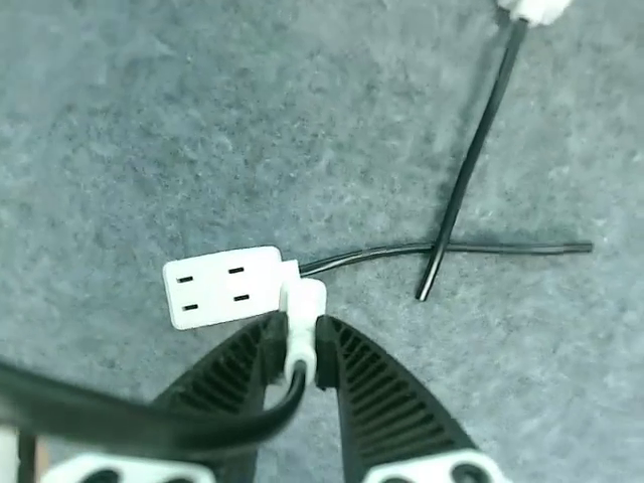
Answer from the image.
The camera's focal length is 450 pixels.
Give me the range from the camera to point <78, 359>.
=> About 210mm
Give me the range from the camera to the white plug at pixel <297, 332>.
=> About 124mm
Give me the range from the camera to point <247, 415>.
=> About 89mm
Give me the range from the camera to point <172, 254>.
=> About 210mm
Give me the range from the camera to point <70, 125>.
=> About 211mm
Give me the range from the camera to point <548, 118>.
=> About 204mm
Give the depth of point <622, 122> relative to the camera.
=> About 203mm
